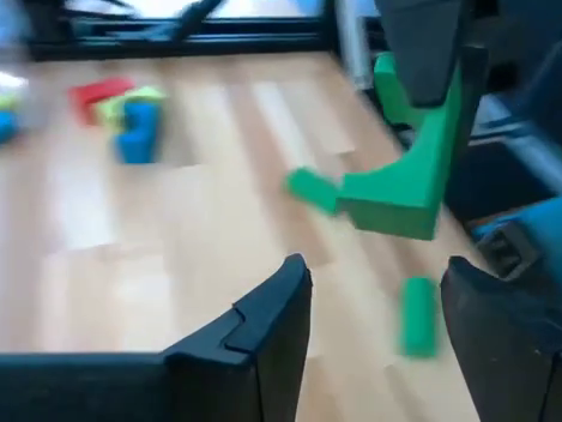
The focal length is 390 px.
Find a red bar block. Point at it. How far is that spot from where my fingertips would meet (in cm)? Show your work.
Where the fingertips would meet: pixel (375, 278), depth ≈ 11.0 cm
Red bar block: pixel (89, 94), depth ≈ 39.7 cm
Ahead = object depth − fingertip depth = 39.7 − 11.0 = 28.7 cm
Right of the fingertips ≈ -26.8 cm
Down from the fingertips ≈ -13.9 cm
Distance = √(ahead² + right² + down²) = √(28.7² + (-26.8)² + (-13.9)²) = 41.7 cm
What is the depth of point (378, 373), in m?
0.29
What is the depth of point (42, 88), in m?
0.43
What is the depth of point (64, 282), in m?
0.29
